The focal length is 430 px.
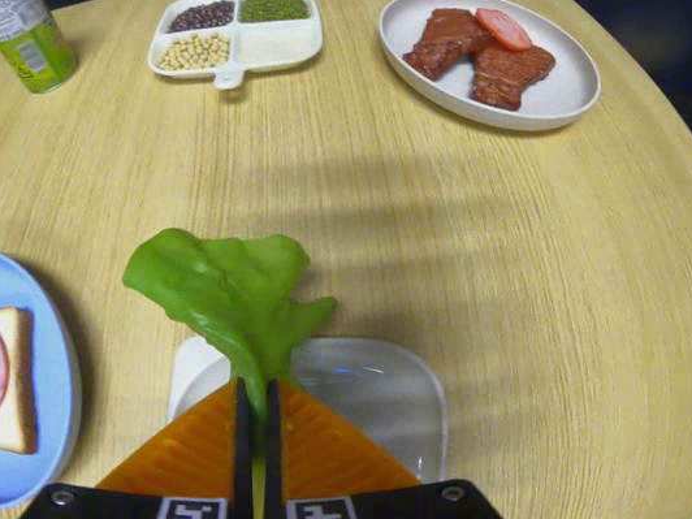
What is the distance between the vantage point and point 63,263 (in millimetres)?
239

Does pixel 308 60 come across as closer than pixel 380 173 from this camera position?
No

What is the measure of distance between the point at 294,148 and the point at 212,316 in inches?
7.12

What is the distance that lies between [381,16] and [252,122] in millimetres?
157

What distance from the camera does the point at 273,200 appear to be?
0.267m

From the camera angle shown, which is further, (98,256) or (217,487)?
(98,256)

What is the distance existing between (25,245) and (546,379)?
14.03 inches

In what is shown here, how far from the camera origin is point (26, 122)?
0.977 feet

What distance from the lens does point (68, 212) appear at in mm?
257

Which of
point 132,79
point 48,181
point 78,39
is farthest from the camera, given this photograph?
point 78,39

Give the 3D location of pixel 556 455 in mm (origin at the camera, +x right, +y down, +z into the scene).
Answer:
(127, 131, 200)

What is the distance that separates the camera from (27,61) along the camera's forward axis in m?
0.271

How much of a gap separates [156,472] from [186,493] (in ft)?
0.040

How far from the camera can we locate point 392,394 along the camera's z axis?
209 millimetres

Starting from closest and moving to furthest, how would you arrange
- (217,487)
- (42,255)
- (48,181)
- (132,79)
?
(217,487)
(42,255)
(48,181)
(132,79)

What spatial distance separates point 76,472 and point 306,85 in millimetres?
356

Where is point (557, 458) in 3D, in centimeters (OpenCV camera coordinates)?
(12.8, 13.3, 19.9)

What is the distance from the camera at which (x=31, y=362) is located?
0.193 metres

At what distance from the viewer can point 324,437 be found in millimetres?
112

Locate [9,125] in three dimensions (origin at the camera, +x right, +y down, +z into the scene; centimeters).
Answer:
(-31.8, -14.2, 29.6)

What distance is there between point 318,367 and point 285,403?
82 millimetres

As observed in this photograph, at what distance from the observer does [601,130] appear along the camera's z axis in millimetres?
306

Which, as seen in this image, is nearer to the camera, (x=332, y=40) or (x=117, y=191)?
(x=117, y=191)
